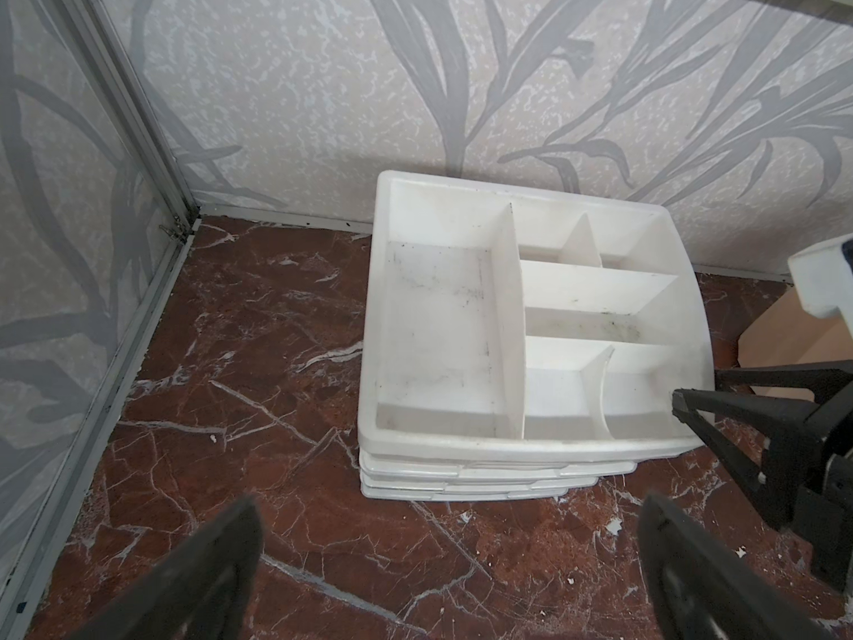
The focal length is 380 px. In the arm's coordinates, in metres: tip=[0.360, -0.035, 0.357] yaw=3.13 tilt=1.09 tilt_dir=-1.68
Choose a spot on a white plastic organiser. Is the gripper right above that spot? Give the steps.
White plastic organiser: at (470, 382)
Where the gripper would land: (382, 565)
Gap right in the image ≈ 0.043 m
Gap up in the image ≈ 0.098 m
Image right, in the arm's axes = (cos(yaw), sin(yaw)) = (cos(3.13), sin(3.13)) = (-1.000, 0.012)
Image up, in the arm's axes = (-sin(yaw), cos(yaw)) = (-0.012, -1.000)
Move = gap right × image right + gap up × image up = 0.043 × (-1.000, 0.012) + 0.098 × (-0.012, -1.000) = (-0.044, -0.097) m
New position = tip + move = (0.360, -0.035) + (-0.044, -0.097) = (0.316, -0.132) m
Length of the move = √((-0.044)² + (-0.097)²) = 0.107 m
Lined up (within 0.02 m)? 0.107 ≥ 0.02, so no
